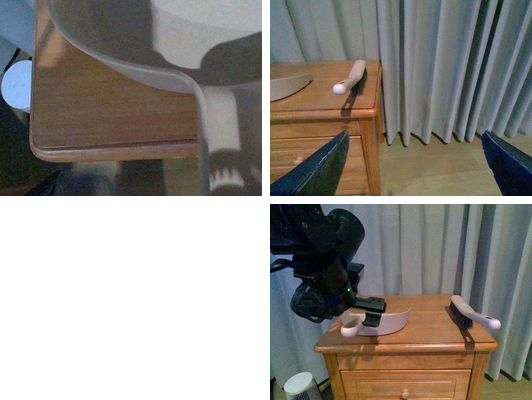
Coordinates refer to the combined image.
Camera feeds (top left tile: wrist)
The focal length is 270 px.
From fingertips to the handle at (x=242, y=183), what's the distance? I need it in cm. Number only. 2.5
